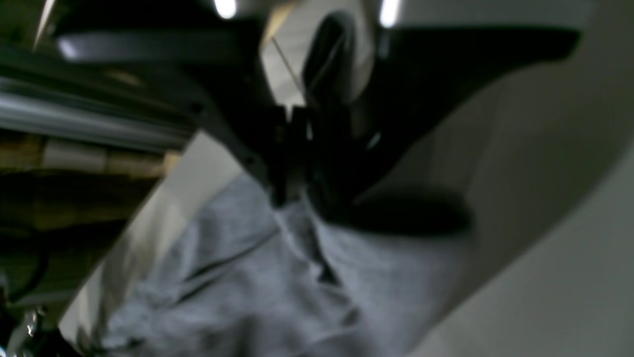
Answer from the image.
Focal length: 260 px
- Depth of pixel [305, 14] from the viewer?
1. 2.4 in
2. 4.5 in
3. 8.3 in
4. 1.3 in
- 3. 8.3 in
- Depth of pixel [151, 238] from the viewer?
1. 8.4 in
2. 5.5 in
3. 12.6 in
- 3. 12.6 in
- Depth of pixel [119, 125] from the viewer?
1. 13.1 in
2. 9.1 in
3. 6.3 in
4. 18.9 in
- 1. 13.1 in
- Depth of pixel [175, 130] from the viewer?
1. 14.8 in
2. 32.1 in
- 1. 14.8 in
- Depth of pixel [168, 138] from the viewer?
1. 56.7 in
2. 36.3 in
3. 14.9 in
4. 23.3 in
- 3. 14.9 in
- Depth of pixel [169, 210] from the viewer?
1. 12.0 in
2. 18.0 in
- 1. 12.0 in
